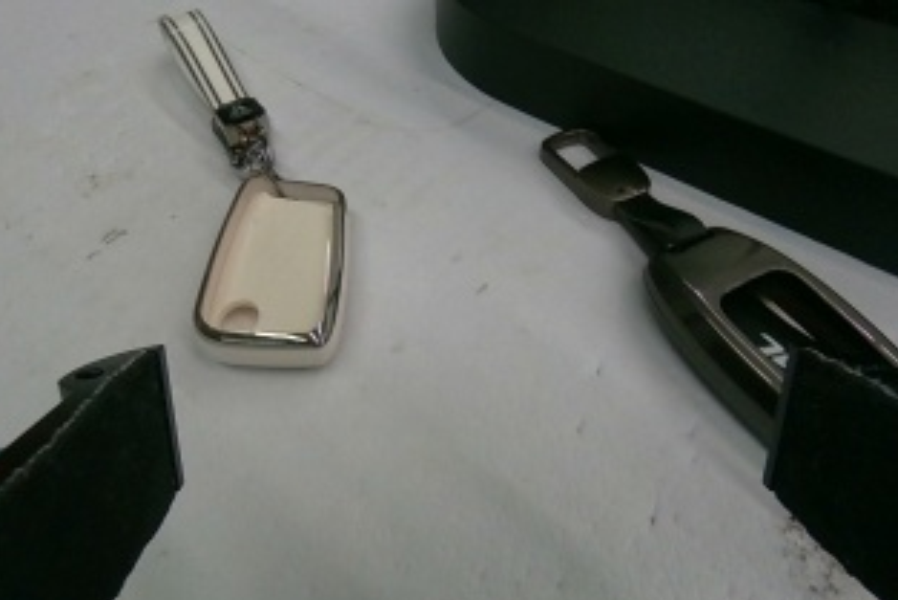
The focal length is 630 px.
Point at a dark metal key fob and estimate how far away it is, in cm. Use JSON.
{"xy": [744, 308], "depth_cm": 16.2}
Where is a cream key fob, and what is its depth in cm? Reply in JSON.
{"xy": [268, 311], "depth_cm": 17.7}
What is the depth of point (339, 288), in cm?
18.0
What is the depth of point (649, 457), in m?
0.156
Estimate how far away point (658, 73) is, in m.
0.245
